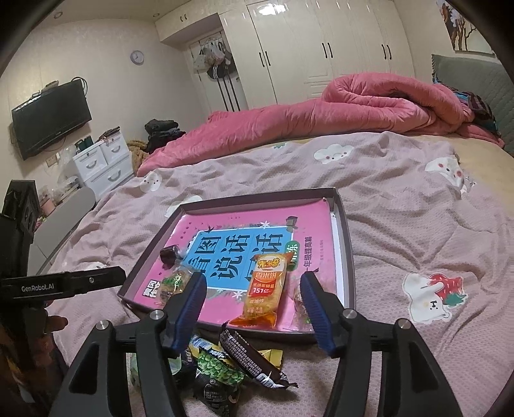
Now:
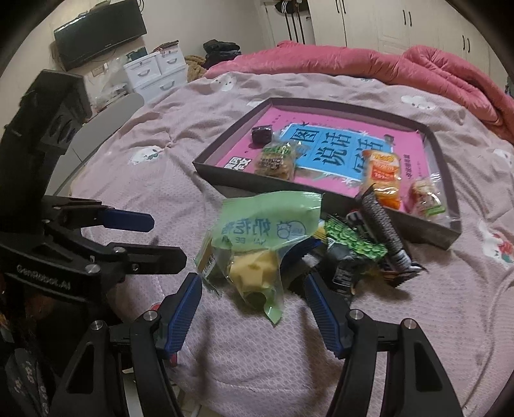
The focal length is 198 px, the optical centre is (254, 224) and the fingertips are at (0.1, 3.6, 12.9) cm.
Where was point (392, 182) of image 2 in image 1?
[271, 293]
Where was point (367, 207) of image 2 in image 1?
[222, 343]
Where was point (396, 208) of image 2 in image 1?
[269, 325]
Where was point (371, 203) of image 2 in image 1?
[225, 340]
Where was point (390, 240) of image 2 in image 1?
[247, 368]
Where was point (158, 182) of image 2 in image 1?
[99, 307]
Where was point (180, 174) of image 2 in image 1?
[113, 300]
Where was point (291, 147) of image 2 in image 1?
[184, 274]
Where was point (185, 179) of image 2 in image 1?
[117, 305]
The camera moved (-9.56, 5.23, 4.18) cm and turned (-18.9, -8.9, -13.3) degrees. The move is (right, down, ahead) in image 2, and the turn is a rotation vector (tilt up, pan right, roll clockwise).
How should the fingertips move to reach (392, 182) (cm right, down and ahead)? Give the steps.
Match in image 1: (271, 293)
Lens distortion: too large to triangulate
Depth ~ 14.7 cm
Right of the camera ~ 12.7 cm
Down from the camera ~ -3.9 cm
From the fingertips = (right, down, depth) - fingertips = (12.7, -3.9, 14.7) - (0.1, 3.6, 12.9) = (12.6, -7.5, 1.8) cm
Between the fingers? no
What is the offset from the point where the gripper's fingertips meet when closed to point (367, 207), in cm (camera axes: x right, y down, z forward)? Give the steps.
Match in image 1: (222, 343)
Lens distortion: too large to triangulate
Depth ~ 12.1 cm
Right of the camera ~ 7.8 cm
Down from the camera ~ -1.2 cm
From the fingertips = (right, down, depth) - fingertips = (7.8, -1.2, 12.1) - (0.1, 3.6, 12.9) = (7.7, -4.8, -0.8) cm
Between the fingers? no
